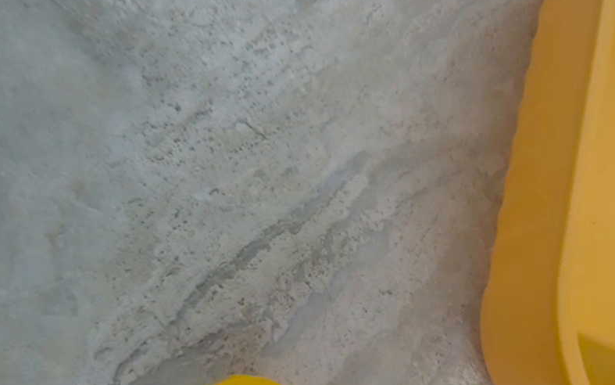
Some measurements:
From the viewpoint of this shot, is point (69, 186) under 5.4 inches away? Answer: no
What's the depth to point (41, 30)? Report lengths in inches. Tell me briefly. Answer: 7.6 inches.
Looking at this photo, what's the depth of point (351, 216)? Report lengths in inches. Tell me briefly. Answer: I'd say 7.9 inches.
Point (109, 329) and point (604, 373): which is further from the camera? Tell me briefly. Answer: Point (604, 373).
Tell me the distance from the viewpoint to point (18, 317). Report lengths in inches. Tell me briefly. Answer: Looks like 6.6 inches.
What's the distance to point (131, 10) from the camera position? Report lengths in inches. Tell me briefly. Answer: Looks like 8.0 inches.
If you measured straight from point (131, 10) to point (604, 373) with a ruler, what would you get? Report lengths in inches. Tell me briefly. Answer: They're about 8.9 inches apart.
